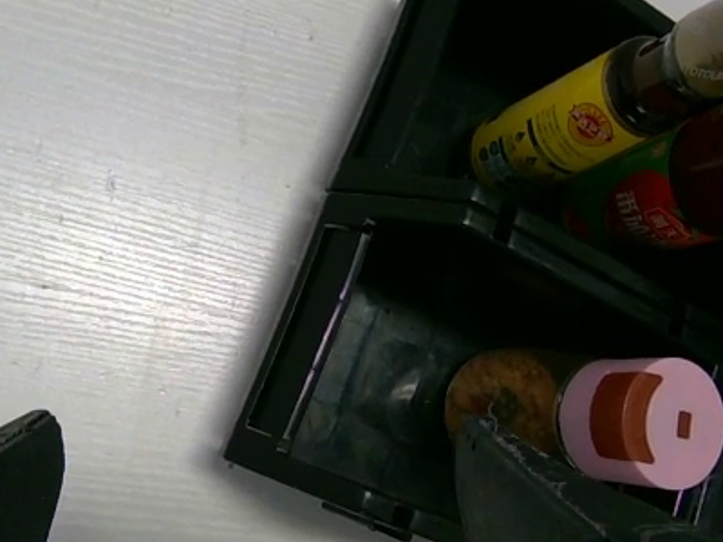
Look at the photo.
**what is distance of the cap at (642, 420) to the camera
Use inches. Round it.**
10 inches

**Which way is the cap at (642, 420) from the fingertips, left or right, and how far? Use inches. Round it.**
Right by 5 inches

